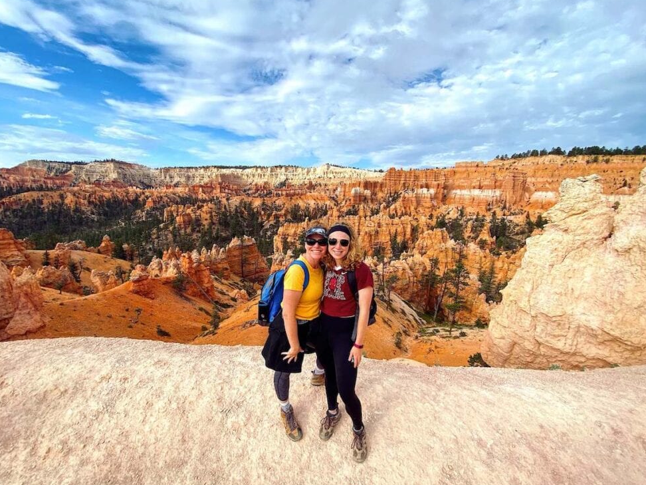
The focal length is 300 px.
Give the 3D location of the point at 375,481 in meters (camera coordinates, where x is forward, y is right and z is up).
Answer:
(2.95, 0.52, -2.39)

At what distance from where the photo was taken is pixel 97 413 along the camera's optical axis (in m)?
3.67

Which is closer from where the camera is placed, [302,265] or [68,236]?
[302,265]

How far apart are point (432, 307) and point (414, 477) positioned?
105 ft

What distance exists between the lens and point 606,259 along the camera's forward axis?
22.8 ft

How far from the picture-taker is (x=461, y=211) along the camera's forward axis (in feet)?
248

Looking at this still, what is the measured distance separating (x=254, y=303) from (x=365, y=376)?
18.0 meters

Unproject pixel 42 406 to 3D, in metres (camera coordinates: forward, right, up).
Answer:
(3.80, -3.67, -2.15)

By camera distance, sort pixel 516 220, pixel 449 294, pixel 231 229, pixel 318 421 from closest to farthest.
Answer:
pixel 318 421 < pixel 449 294 < pixel 516 220 < pixel 231 229

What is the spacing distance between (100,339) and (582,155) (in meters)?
107

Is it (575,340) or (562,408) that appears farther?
(575,340)

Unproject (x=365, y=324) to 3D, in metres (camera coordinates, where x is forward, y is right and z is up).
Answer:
(2.90, 0.41, -0.81)

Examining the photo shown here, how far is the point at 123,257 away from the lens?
4514cm

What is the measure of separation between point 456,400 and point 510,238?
60.6m

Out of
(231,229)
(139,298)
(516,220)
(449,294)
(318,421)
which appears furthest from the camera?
(231,229)

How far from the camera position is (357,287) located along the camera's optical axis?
115 inches

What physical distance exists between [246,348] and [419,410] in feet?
10.6

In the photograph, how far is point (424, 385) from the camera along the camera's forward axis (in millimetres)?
4174

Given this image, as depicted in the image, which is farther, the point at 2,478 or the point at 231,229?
the point at 231,229

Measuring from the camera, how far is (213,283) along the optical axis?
28.6 meters

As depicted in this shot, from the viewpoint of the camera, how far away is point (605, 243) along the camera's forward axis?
724 centimetres

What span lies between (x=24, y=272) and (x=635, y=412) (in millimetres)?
20315

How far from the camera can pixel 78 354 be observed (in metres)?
4.60
